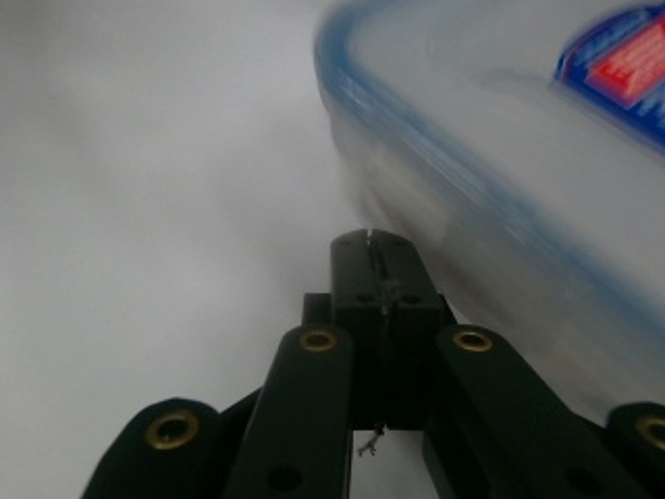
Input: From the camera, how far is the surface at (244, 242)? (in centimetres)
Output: 12.7
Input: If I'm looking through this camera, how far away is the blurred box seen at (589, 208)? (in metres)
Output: 0.127
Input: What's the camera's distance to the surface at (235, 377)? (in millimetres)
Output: 106
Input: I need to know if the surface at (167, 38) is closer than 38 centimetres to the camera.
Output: yes
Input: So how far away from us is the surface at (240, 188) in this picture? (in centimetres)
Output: 13.6
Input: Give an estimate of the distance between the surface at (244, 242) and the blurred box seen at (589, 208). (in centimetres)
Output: 9.7
